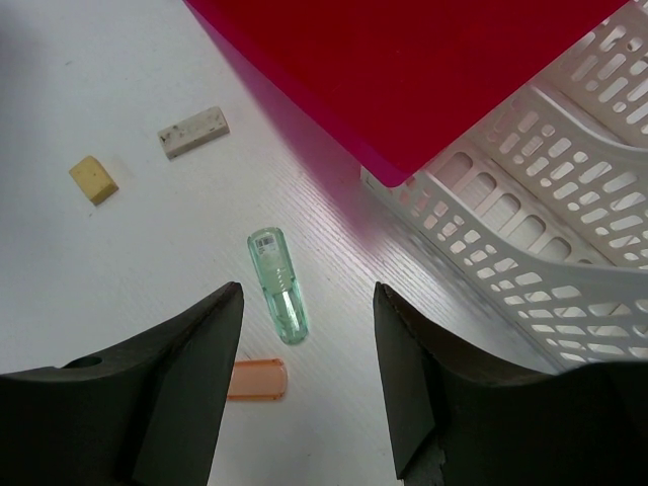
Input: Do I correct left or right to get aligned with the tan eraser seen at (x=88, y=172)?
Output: left
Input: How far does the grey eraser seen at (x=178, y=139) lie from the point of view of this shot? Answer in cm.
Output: 31.4 centimetres
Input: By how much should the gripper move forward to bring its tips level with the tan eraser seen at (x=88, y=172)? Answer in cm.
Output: 16.2 centimetres
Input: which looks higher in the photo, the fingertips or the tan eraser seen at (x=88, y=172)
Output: the tan eraser seen at (x=88, y=172)
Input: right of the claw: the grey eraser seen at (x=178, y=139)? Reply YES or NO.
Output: NO
